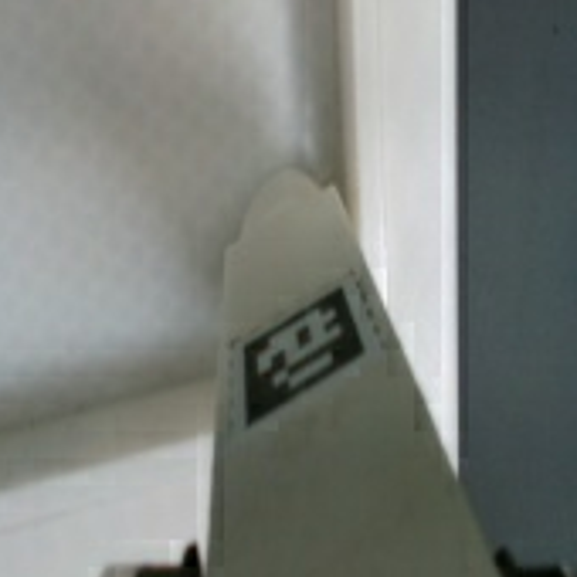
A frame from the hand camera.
Along the camera's viewing axis, the point at (x=548, y=110) is 18 cm out.
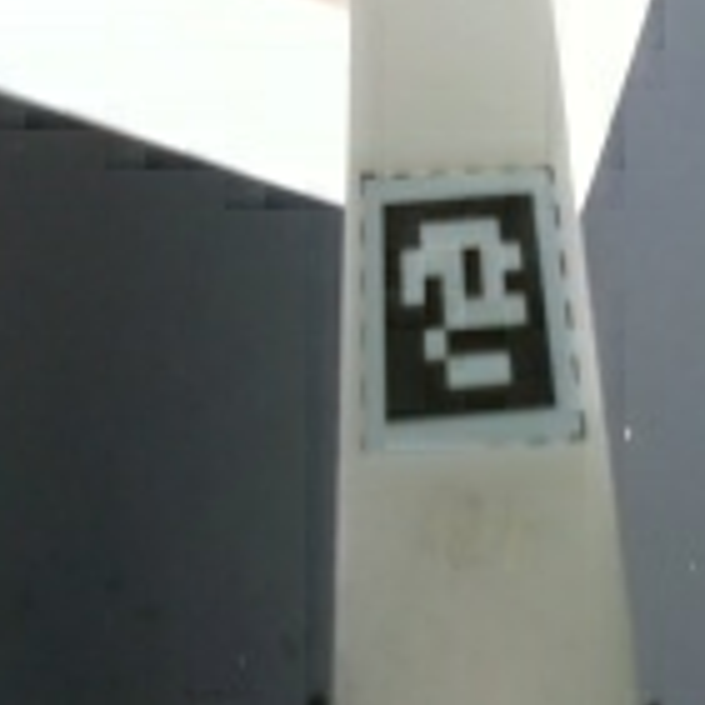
Along the camera's viewing axis, the point at (x=662, y=617) is 32 cm out.
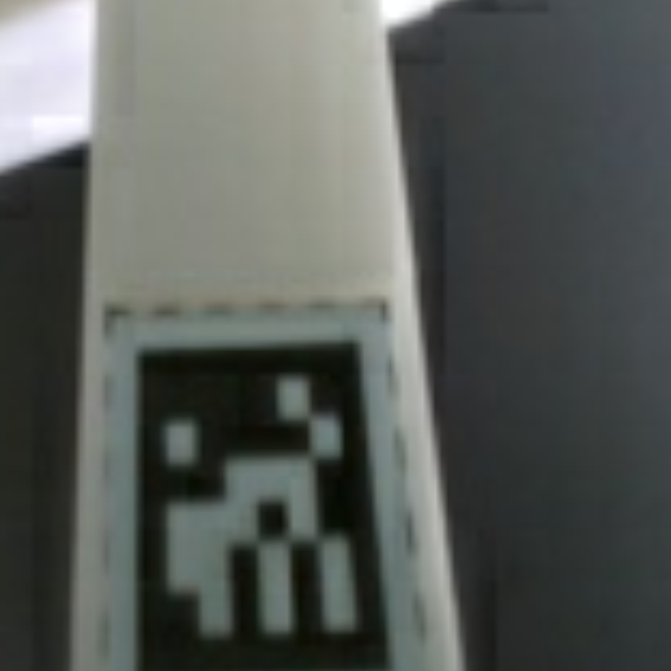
Along the camera's viewing axis, the point at (x=487, y=9) is 26 cm out.
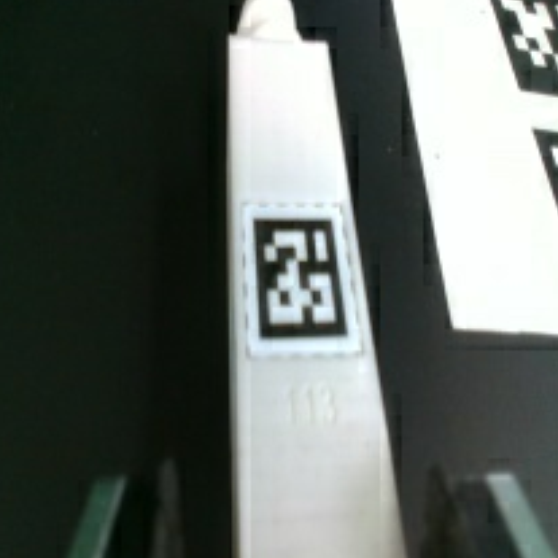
Along the camera's viewing axis, the leg located at (x=308, y=389) is 9 cm out.
